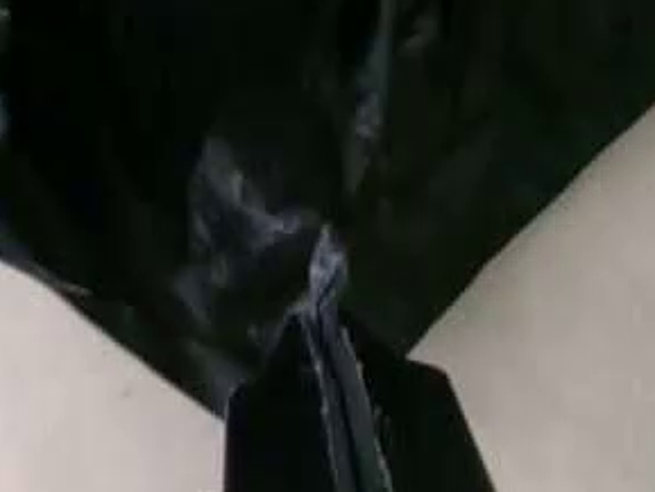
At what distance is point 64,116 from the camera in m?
0.290

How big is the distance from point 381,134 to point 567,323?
0.153 m

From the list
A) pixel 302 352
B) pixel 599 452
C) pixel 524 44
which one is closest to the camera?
pixel 302 352

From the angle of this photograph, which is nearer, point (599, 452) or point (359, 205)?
point (359, 205)

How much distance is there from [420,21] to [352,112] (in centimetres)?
3.6

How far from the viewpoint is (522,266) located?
0.383 m

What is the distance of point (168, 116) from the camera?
29.8 centimetres

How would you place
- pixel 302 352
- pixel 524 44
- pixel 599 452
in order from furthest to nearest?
pixel 599 452, pixel 524 44, pixel 302 352

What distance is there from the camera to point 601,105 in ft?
0.992

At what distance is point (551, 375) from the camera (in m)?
0.414

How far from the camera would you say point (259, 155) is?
30.4 cm

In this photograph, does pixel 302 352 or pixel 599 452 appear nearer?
pixel 302 352

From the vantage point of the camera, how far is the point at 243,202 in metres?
0.309

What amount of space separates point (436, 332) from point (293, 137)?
14.4 cm

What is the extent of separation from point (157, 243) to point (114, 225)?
20mm

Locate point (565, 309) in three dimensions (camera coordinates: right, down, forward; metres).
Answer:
(0.120, 0.025, 0.392)

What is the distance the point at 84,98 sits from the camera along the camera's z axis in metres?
0.290

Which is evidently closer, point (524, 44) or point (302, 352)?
point (302, 352)

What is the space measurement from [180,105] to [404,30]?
89 mm

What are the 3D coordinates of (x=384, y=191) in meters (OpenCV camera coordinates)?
(0.022, -0.017, 0.315)

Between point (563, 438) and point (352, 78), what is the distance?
9.11 inches

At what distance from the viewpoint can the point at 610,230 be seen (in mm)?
368

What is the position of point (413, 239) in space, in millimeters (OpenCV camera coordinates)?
(36, -2, 330)
